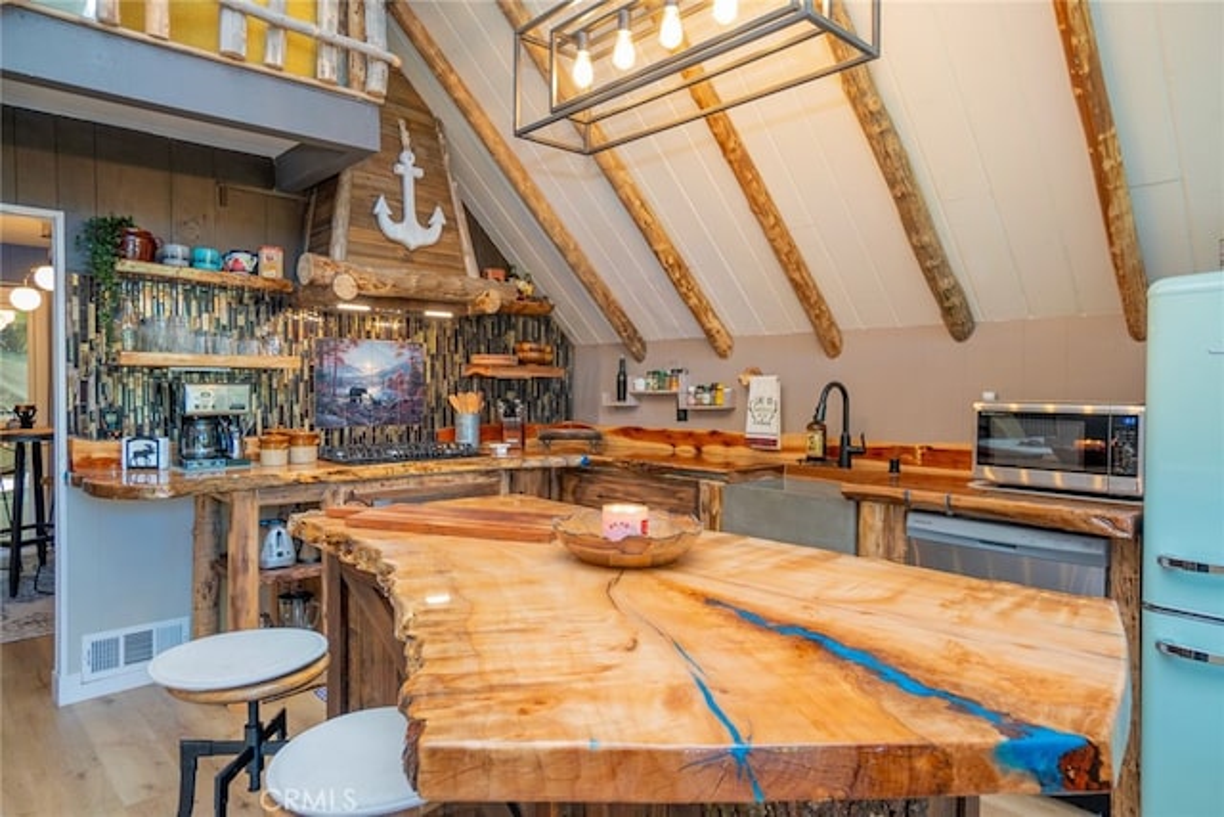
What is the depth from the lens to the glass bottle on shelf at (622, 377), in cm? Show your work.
Edges: (621, 357), (621, 403)
Real size across the view ≈ 30.7 cm
Size in pixels = 403 - 357 = 46 px
Focal length ≈ 740 px
Depth = focal length · real size / size in pixels = 740 · 30.7 / 46 = 493.9 cm
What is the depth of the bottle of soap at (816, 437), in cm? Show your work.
Edges: (816, 419), (815, 461)
Real size across the view ≈ 21.7 cm
Size in pixels = √((816 - 815)² + (461 - 419)²) = 42 px
Depth = focal length · real size / size in pixels = 740 · 21.7 / 42 = 382.3 cm
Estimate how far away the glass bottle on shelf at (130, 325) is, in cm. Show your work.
Edges: (129, 300), (129, 351)
Real size across the view ≈ 24.4 cm
Size in pixels = 351 - 300 = 51 px
Depth = focal length · real size / size in pixels = 740 · 24.4 / 51 = 354.0 cm
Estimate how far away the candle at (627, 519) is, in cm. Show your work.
Edges: (600, 522), (648, 522)
Real size across the view ≈ 10.2 cm
Size in pixels = 648 - 600 = 48 px
Depth = focal length · real size / size in pixels = 740 · 10.2 / 48 = 157.2 cm
